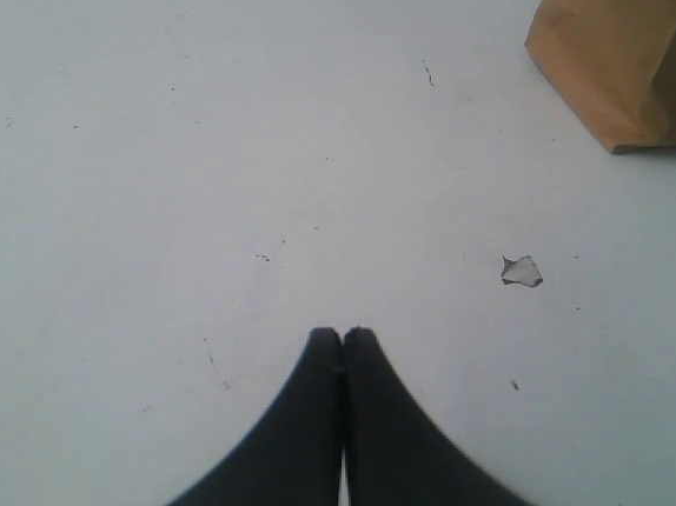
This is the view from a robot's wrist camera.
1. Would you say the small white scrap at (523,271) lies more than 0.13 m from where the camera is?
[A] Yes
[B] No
A
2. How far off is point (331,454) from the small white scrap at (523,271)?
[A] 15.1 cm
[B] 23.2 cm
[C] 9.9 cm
B
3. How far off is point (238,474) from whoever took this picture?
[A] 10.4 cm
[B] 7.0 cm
B
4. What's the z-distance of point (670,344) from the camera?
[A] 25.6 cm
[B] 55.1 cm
A
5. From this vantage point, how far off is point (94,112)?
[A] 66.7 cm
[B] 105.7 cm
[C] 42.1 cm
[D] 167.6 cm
C
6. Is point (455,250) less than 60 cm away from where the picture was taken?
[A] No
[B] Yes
B
